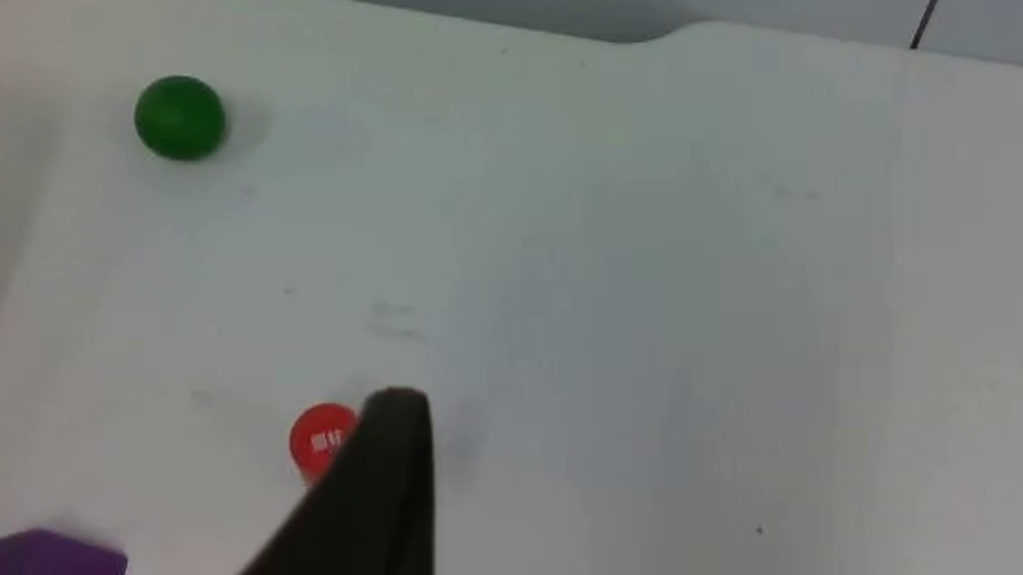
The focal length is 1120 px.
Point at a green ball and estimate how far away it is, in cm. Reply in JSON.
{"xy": [178, 108], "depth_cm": 57.4}
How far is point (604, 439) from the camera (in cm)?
50.3
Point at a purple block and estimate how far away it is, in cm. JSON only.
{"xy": [23, 548], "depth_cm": 46.2}
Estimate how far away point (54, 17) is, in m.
0.666
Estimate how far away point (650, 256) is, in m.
0.560
